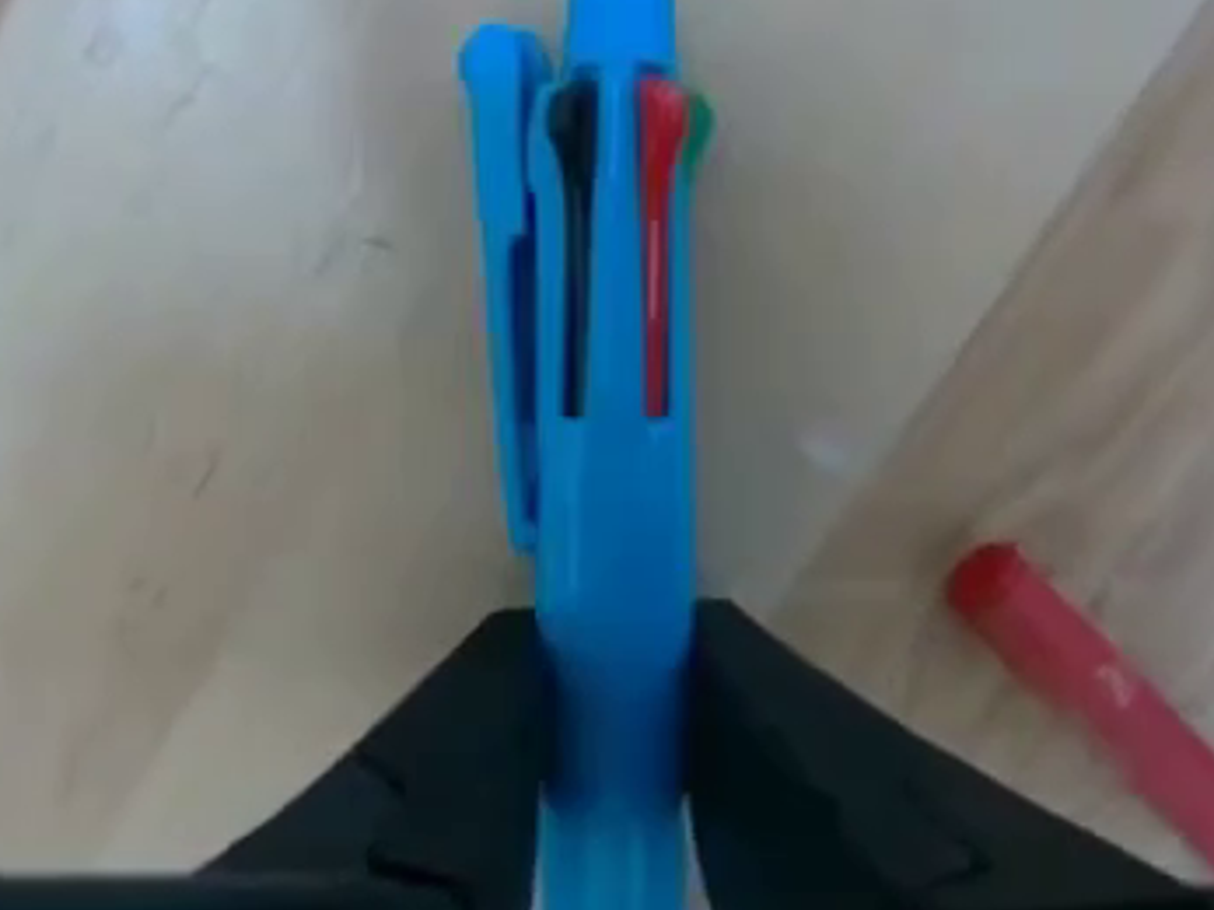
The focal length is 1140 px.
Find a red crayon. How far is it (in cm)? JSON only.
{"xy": [1054, 649], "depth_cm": 9.2}
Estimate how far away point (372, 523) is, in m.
0.097
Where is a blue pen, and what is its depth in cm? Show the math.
Pixel: (589, 299)
Edge pixels: (507, 526), (692, 511)
Apparent size = √((692 - 507)² + (526 - 511)²) = 186 px
True size ≈ 1.5 cm
Depth = focal length · true size / apparent size = 1140 · 1.5 / 186 = 9.2 cm
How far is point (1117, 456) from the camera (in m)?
0.089
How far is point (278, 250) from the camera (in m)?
0.091
